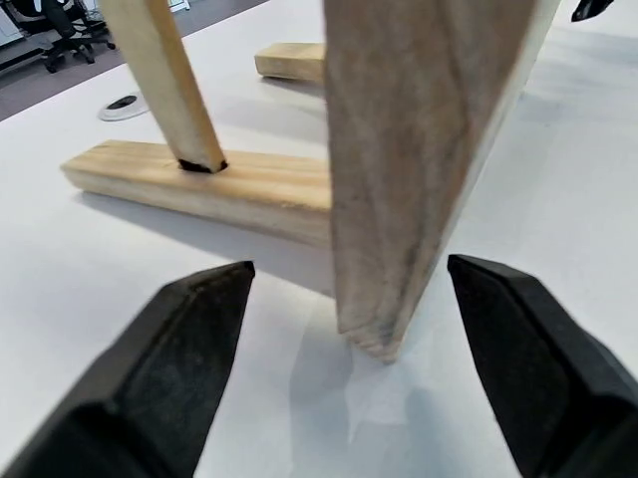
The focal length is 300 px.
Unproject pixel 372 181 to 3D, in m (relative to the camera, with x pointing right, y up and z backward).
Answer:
(0.008, 0.016, -0.068)

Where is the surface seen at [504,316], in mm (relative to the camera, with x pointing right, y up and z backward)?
(39, -14, -70)

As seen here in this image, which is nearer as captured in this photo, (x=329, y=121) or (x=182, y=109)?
(x=329, y=121)

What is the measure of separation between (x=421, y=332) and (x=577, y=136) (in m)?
0.204

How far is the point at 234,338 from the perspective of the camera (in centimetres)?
9.0

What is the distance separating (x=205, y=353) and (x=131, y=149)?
20.9 cm

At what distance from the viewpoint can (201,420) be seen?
0.070 meters

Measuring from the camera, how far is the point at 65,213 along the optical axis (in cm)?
22.1

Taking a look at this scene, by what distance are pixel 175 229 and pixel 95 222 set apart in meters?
0.064

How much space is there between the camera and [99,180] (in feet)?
0.692

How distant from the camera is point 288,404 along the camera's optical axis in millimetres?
123

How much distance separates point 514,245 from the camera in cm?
16.3

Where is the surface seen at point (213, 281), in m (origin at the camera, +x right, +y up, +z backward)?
(-0.033, -0.007, -0.081)

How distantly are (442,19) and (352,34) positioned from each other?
0.014 metres

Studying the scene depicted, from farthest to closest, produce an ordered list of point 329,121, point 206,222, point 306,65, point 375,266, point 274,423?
point 306,65
point 206,222
point 274,423
point 375,266
point 329,121

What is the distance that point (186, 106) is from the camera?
150 mm

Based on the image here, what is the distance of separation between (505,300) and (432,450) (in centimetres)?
7.0

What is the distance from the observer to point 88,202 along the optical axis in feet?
0.744

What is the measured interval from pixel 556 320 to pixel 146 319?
0.085m

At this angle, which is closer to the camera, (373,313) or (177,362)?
(177,362)

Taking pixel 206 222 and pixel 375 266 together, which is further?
pixel 206 222

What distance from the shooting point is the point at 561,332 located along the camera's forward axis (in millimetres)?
59

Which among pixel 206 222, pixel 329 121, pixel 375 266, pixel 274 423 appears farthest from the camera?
pixel 206 222
